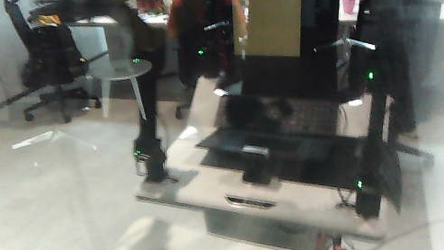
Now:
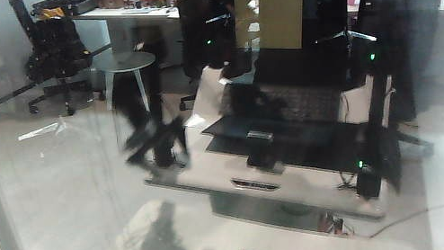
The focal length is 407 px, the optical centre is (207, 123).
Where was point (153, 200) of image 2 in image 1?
[144, 217]
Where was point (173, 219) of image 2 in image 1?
[164, 238]
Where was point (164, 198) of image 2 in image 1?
[156, 215]
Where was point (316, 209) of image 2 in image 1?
[314, 228]
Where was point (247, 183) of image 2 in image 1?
[242, 201]
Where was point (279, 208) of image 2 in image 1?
[275, 226]
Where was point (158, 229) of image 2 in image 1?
[149, 249]
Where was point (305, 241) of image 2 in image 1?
out of view
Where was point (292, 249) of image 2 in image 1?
out of view
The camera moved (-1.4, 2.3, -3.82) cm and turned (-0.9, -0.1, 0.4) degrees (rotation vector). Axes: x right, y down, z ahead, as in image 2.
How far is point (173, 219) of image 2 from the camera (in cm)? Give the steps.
Match in image 1: (164, 238)
Lens distortion: small
Without the rotation = (164, 238) rotated by (0.9, 0.1, -0.4) degrees = (166, 231)
Disparity in y = 231 - 219 = 12 px
Pixels from centre = 231 - 123 = 108 px
Depth = (focal length * move down - pixels from centre * move ahead) / disparity = (407 * 2.3 - 108 * (-3.82)) / 12 = (936.1 - (-412.56)) / 12 = 1348.66 / 12 = 112.4 cm
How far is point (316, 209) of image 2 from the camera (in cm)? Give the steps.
Match in image 1: (314, 228)
Lens distortion: small
Without the rotation = (314, 228) rotated by (0.9, 0.1, -0.4) degrees = (315, 221)
Disparity in y = 221 - 209 = 12 px
Pixels from centre = 221 - 123 = 98 px
Depth = (focal length * move down - pixels from centre * move ahead) / disparity = (407 * 2.3 - 98 * (-3.82)) / 12 = (936.1 - (-374.36)) / 12 = 1310.46 / 12 = 109.2 cm
